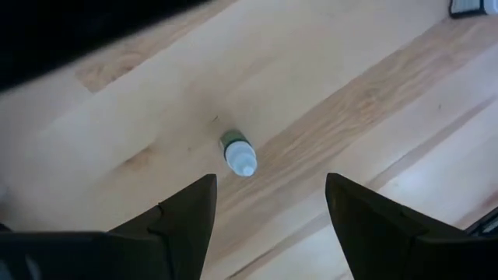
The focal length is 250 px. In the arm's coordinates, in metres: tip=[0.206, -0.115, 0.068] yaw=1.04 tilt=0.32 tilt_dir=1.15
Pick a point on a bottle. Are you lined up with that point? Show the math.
Bottle: at (239, 152)
Where the gripper would land: (246, 154)
Error right in the picture: about -0.004 m
Error up in the picture: about 0.001 m
Picture right, in the arm's axes = (cos(yaw), sin(yaw)) = (cos(1.04), sin(1.04)) = (0.506, 0.862)
Picture up, in the arm's axes = (-sin(yaw), cos(yaw)) = (-0.862, 0.506)
Move = error right * picture right + error up * picture up = -0.004 * (0.506, 0.862) + 0.001 * (-0.862, 0.506) = (-0.003, -0.003) m
New position = tip + move = (0.206, -0.115) + (-0.003, -0.003) = (0.203, -0.118) m
Distance to move = sqrt((-0.003)^2 + (-0.003)^2) = 0.004 m
Lined up (within 0.02 m)? 0.004 < 0.02, so yes
